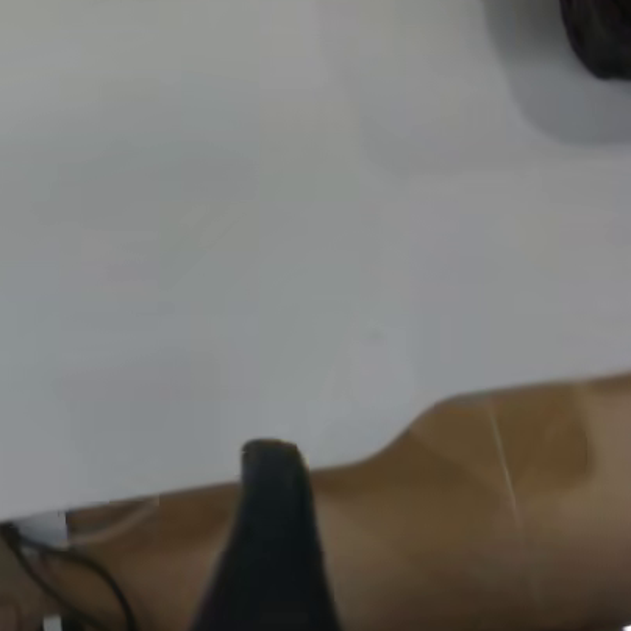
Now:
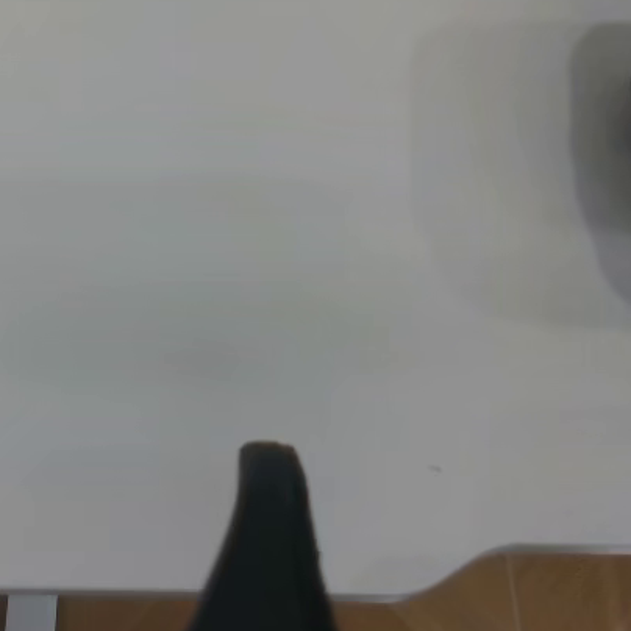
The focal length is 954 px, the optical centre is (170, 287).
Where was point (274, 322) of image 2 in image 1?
[201, 214]
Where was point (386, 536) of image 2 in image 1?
[335, 403]
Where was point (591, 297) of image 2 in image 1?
[507, 132]
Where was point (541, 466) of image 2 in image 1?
[472, 310]
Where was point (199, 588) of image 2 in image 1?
[169, 483]
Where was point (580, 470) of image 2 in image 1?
[509, 308]
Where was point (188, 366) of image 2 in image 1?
[124, 273]
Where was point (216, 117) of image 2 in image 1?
[109, 1]
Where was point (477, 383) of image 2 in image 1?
[404, 240]
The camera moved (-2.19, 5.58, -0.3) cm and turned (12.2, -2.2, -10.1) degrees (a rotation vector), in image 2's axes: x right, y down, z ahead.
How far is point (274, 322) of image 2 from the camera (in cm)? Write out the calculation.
Match in image 1: (201, 214)
Lens distortion: small
Without the rotation = (201, 214) rotated by (-12.2, 2.2, 10.1) degrees = (232, 427)
Disparity in y = 427 − 322 = 105 px
Pixels from centre = 427 − 287 = 140 px
Depth = (focal length × move down − pixels from centre × move ahead) ÷ disparity = (954 × 5.58 − 140 × (-0.3)) ÷ 105 = (5323.32 − (-42)) ÷ 105 = 5365.32 ÷ 105 = 51.1 cm
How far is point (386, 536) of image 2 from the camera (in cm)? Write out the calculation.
Match in image 1: (335, 403)
Lens distortion: small
Without the rotation = (335, 403) rotated by (-12.2, 2.2, 10.1) degrees = (340, 652)
Disparity in y = 652 − 536 = 116 px
Pixels from centre = 652 − 287 = 365 px
Depth = (focal length × move down − pixels from centre × move ahead) ÷ disparity = (954 × 5.58 − 365 × (-0.3)) ÷ 116 = (5323.32 − (-109.5)) ÷ 116 = 5432.82 ÷ 116 = 46.8 cm
